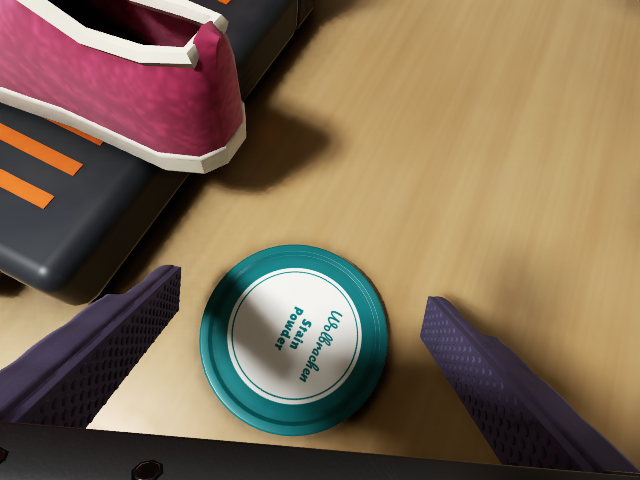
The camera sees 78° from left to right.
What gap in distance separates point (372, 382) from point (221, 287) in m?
0.10

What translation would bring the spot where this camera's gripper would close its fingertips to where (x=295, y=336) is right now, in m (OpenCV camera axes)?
(-0.006, 0.023, 0.023)

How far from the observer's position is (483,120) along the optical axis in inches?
12.46

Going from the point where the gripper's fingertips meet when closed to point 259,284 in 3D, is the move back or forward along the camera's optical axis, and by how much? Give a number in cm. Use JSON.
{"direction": "forward", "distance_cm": 3.3}

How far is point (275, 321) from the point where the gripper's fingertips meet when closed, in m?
0.04

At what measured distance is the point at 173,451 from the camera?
0.07 meters

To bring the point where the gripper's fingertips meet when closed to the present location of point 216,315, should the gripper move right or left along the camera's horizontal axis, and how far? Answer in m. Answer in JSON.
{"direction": "left", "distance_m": 0.052}

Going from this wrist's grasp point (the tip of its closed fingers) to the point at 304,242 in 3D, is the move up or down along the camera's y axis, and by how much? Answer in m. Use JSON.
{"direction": "up", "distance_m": 0.031}

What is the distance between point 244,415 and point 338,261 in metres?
0.10

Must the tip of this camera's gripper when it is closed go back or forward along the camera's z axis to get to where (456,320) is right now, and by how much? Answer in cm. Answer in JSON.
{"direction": "back", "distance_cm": 2.8}

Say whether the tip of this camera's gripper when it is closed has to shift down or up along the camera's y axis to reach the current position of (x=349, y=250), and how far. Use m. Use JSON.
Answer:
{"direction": "up", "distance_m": 0.026}

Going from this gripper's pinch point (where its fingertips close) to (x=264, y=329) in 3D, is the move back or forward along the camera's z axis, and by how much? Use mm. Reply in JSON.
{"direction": "forward", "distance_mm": 23}

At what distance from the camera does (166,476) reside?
0.06m

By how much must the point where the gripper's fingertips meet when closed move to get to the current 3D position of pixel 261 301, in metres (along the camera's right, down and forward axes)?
(-0.027, 0.004, 0.029)

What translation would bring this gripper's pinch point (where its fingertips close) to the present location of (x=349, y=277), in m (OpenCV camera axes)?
(0.027, -0.009, 0.041)

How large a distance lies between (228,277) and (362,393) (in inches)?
4.04

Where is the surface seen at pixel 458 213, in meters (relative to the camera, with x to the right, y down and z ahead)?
(0.099, -0.019, 0.281)

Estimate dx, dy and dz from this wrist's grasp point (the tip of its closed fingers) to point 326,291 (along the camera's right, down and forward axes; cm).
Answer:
(1.2, -0.1, 3.6)

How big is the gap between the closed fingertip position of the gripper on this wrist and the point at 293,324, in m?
0.03

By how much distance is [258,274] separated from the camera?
0.24 meters
